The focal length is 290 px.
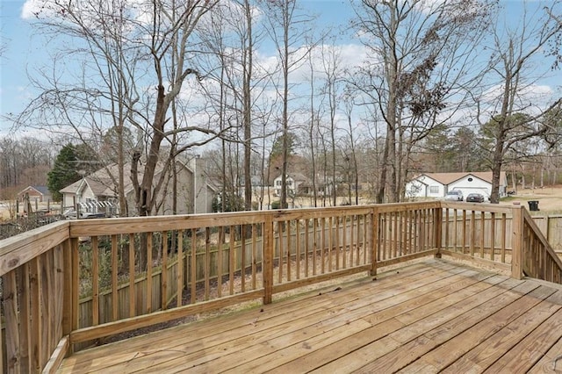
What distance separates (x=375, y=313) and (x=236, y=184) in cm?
1042

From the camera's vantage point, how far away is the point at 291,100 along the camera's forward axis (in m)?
10.1

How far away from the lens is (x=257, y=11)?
8453mm

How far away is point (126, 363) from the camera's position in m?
1.81

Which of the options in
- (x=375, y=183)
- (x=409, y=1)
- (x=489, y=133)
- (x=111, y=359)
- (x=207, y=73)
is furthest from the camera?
(x=375, y=183)

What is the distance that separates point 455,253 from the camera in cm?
411

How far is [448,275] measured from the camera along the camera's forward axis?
11.8 ft

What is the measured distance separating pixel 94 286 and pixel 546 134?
1169 centimetres

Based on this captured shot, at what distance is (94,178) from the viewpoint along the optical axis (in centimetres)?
823

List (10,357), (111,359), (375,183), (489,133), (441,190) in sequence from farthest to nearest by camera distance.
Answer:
1. (441,190)
2. (375,183)
3. (489,133)
4. (111,359)
5. (10,357)

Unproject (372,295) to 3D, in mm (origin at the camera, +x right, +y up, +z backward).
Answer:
(917, -1084, -2947)

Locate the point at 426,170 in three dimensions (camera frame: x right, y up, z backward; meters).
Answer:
(5.67, 0.63, -11.51)

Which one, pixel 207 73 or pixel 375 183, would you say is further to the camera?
pixel 375 183

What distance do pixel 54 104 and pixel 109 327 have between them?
14.9 ft

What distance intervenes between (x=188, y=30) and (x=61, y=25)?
1972 mm

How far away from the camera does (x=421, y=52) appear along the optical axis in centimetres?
726

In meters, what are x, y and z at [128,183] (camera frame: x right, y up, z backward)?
(-5.37, 0.11, -10.40)

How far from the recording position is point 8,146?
3.62 metres

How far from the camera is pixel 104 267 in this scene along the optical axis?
5.47m

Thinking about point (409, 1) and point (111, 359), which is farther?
point (409, 1)

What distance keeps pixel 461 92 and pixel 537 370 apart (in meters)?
7.26

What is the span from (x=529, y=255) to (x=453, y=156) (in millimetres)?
7660
